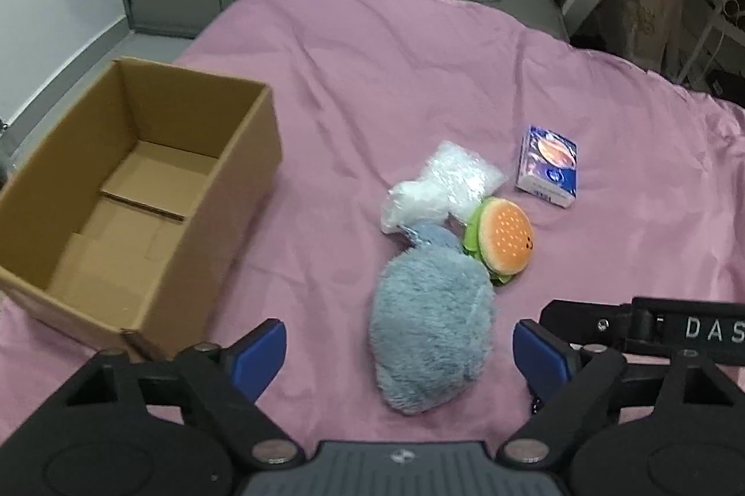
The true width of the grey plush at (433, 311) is 0.065 m.
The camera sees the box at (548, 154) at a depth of 0.357 m.
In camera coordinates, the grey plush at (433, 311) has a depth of 0.214 m.
